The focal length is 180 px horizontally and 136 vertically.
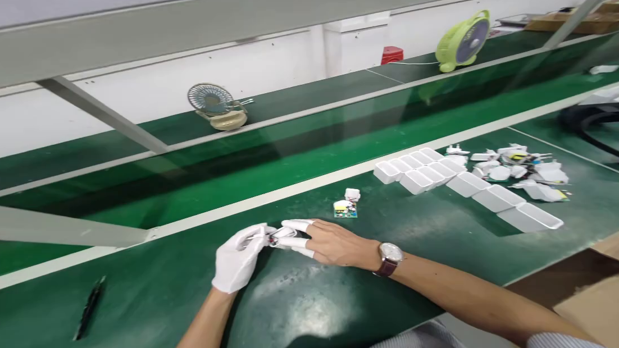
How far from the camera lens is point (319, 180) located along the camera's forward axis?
492mm

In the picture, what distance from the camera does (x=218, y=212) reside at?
1.592 ft

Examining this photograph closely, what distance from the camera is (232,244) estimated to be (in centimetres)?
33.8

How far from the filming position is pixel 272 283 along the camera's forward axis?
0.36 m

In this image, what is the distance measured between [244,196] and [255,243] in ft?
0.76

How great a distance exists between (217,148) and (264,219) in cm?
47.0

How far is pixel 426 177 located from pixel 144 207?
0.81 meters

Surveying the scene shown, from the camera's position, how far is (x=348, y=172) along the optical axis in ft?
1.62

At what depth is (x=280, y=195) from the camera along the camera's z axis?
1.584ft

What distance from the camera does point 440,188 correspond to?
0.44 metres

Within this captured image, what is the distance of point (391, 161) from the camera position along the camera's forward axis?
1.455ft

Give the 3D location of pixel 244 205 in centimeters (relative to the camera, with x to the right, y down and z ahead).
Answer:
(-17.6, 10.9, 48.6)

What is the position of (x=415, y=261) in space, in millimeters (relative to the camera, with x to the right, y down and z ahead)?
(173, 187, 294)

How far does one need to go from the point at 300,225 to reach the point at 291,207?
117 mm

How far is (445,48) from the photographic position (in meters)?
0.73

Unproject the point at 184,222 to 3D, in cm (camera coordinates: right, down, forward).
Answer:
(-32.7, 16.8, 48.2)

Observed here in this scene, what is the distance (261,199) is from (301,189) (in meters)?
0.11

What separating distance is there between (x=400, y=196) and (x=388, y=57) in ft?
7.97
